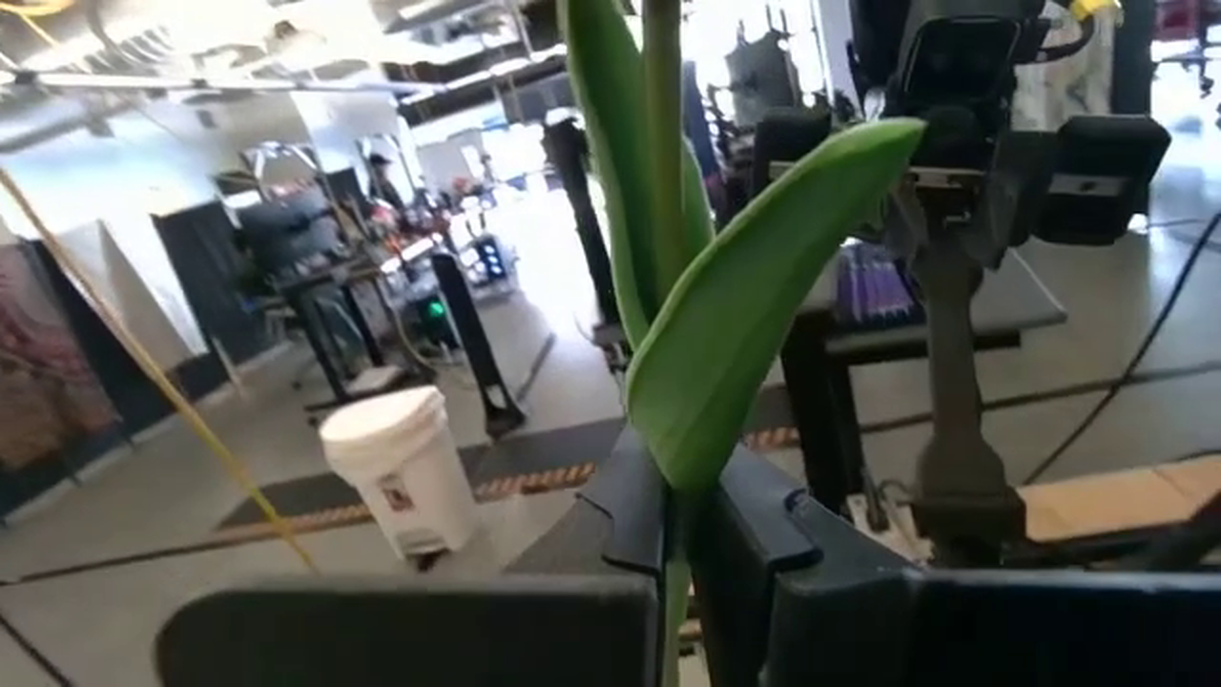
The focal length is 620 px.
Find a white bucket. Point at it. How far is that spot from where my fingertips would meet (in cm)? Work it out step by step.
Where the fingertips would meet: pixel (672, 458), depth: about 11.0 cm
White bucket: pixel (392, 468), depth: about 223.1 cm
Forward = object depth - fingertip depth = 223.1 - 11.0 = 212.1 cm
Right of the fingertips: about -81.9 cm
Down from the fingertips: about 40.9 cm
Total distance = sqrt(forward^2 + right^2 + down^2) = sqrt(212.1^2 + (-81.9)^2 + 40.9^2) = 231.0 cm
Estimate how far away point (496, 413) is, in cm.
338.0
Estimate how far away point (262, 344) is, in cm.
513.2
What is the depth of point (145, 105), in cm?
450.7
